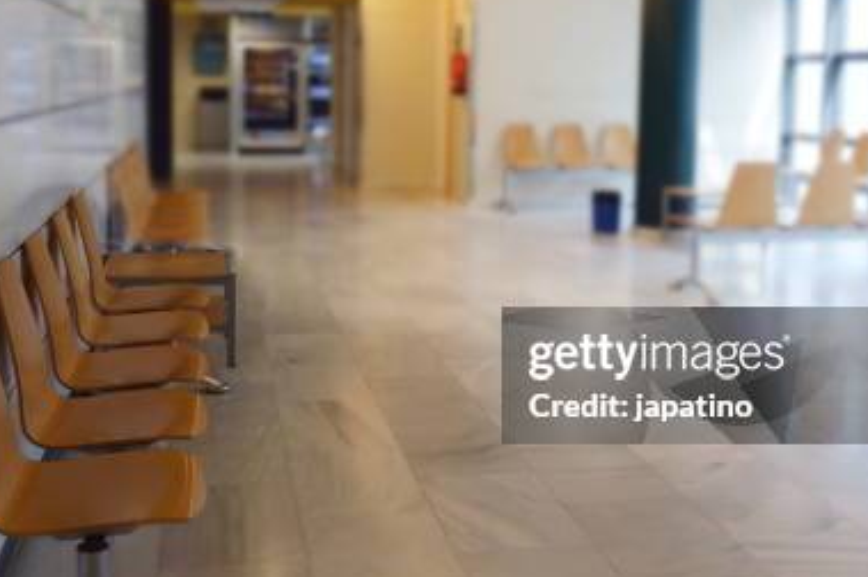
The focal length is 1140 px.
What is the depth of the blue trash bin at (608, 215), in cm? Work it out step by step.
Opposite edges: (606, 188), (606, 235)
True span: about 42.7 cm
Apparent span = 235 - 188 = 47 px
Depth = focal length * true span / apparent span = 1140 * 42.7 / 47 = 1035.7 cm
